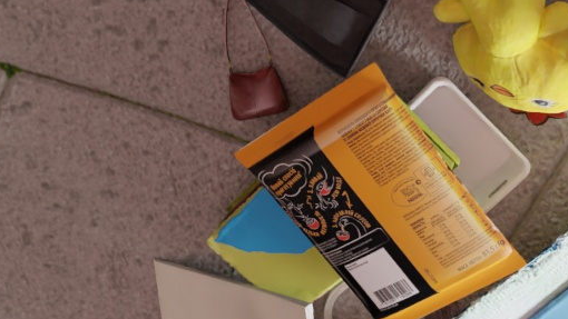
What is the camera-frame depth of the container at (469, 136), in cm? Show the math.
Edges: (421, 91), (511, 191)
True span parallel to the image plane ≈ 13.0 cm
Span in the image = √((511 − 421)² + (191 − 91)²) = 135 px
Focal length ≈ 1020 px
Distance = focal length × true span / span in the image = 1020 × 13.0 / 135 = 98.2 cm
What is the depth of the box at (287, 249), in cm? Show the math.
Edges: (247, 281), (419, 116)
True span parallel to the image plane ≈ 22.4 cm
Span in the image = √((419 − 247)² + (281 − 116)²) = 238 px
Distance = focal length × true span / span in the image = 1020 × 22.4 / 238 = 96.0 cm
